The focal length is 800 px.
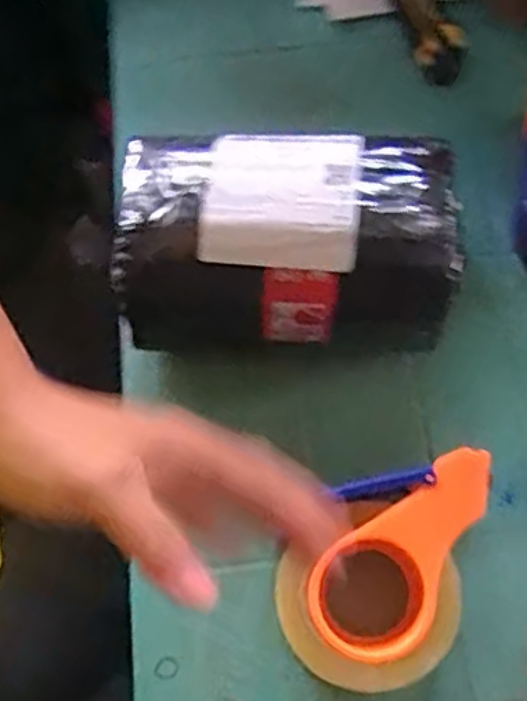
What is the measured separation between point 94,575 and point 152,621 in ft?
1.671

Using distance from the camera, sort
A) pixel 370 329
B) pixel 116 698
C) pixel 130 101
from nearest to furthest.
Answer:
pixel 370 329 < pixel 130 101 < pixel 116 698

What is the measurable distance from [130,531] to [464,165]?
450mm

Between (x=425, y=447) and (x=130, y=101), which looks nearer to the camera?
(x=425, y=447)

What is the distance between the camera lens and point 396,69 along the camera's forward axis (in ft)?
2.301

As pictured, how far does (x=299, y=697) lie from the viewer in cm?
52.4

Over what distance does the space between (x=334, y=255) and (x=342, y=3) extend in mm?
326

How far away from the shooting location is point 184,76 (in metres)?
0.715

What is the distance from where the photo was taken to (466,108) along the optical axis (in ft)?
2.190

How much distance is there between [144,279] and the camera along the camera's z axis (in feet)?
1.761

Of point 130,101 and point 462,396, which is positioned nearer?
point 462,396

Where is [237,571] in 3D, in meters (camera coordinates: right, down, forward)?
(-0.017, 0.152, 0.551)

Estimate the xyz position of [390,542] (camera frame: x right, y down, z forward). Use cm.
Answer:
(8.2, 12.3, 50.8)

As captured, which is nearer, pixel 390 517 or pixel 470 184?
pixel 390 517

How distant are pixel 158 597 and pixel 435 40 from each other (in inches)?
20.10

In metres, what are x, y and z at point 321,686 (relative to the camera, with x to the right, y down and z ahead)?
(0.039, 0.223, 0.528)

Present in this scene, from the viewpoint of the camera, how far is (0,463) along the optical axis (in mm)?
311

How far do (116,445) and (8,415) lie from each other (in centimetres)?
4.3

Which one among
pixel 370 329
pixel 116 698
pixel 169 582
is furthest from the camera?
pixel 116 698

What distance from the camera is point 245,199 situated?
0.533 m

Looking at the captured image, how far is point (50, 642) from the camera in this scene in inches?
40.79

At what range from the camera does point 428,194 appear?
527 mm

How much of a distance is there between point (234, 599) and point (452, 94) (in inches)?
17.79
